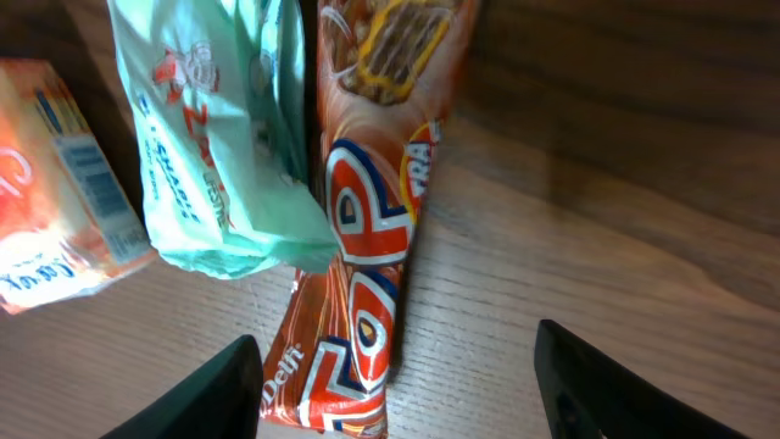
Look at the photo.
Q: A tight bounding box around the orange Kleenex pack seen at (74, 242) must grow to also include the green packet seen at (210, 53). Which side edge has to be pushed outward, the left or right one?
A: right
B: left
A: A
Q: Is the orange Kleenex pack seen at (74, 242) closer to the left or right edge of the photo?
A: left
B: right
A: A
